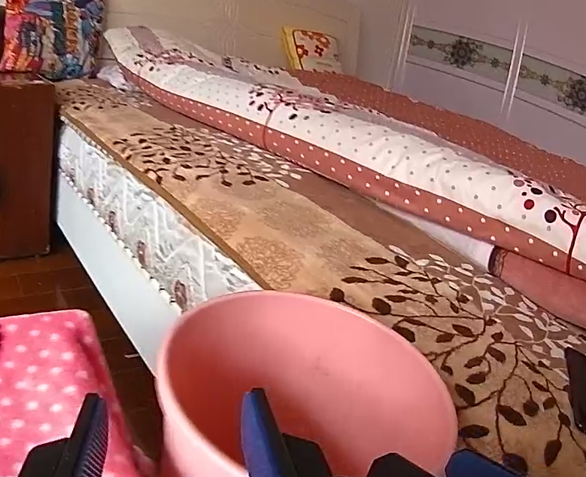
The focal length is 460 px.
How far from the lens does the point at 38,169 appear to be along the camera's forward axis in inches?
45.31

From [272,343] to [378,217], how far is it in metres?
0.359

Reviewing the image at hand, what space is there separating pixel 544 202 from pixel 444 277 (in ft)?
0.562

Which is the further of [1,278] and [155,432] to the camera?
[1,278]

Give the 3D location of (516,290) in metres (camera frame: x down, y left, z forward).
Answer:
(0.062, -0.316, 0.591)

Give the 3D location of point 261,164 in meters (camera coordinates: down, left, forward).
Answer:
(-0.134, 0.055, 0.839)

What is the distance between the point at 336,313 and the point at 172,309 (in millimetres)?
415

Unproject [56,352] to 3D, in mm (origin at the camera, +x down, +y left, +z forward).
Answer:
(81, 167, 292)

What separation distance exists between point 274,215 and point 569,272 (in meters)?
0.413

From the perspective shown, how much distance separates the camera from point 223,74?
111.7 cm

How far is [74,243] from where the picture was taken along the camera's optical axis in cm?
116.4

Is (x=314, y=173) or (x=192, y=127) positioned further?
(x=192, y=127)

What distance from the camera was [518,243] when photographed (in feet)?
1.856

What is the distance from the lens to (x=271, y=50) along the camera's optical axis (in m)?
2.187

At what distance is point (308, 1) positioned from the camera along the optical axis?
224.8 centimetres

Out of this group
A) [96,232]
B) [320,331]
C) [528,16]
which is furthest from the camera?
[528,16]

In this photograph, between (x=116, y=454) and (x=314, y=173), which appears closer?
(x=116, y=454)

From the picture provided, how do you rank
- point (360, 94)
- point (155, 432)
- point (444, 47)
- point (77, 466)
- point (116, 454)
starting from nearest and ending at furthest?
point (77, 466) < point (116, 454) < point (155, 432) < point (360, 94) < point (444, 47)

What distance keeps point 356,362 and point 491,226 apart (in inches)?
12.08

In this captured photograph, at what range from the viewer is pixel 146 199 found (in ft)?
2.613

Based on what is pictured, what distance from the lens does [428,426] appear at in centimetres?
33.3

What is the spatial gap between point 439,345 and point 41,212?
46.38 inches

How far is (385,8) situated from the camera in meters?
2.704
